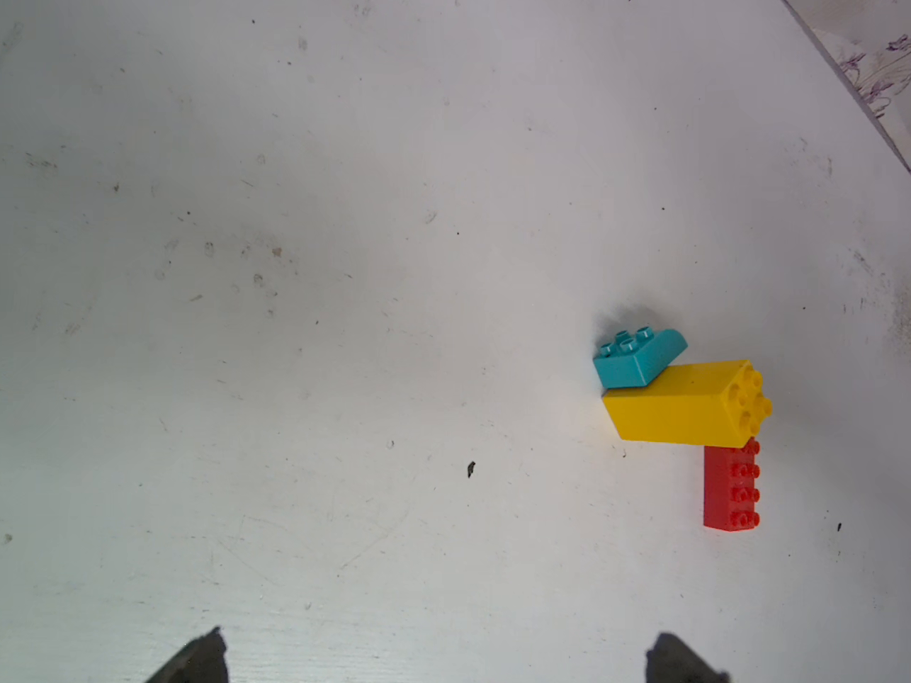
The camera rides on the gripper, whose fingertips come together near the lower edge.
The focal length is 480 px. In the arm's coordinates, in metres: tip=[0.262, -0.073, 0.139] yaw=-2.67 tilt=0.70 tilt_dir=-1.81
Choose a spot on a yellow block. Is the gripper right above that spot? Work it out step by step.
Yellow block: pixel (701, 404)
Spot straight below the gripper: (293, 525)
Gap right in the image ≈ 0.195 m
Gap up in the image ≈ 0.050 m
Image right, in the arm's axes = (cos(yaw), sin(yaw)) = (cos(-2.67), sin(-2.67)) = (-0.891, -0.454)
Image up, in the arm's axes = (-sin(yaw), cos(yaw)) = (0.454, -0.891)
Move = gap right · image right + gap up · image up = 0.195 · (-0.891, -0.454) + 0.050 · (0.454, -0.891) = (-0.151, -0.133) m
Target = tip + move = (0.262, -0.073) + (-0.151, -0.133) = (0.111, -0.206) m
Length of the move = √((-0.151)² + (-0.133)²) = 0.201 m
Lined up (within 0.02 m)? 0.201 ≥ 0.02, so no
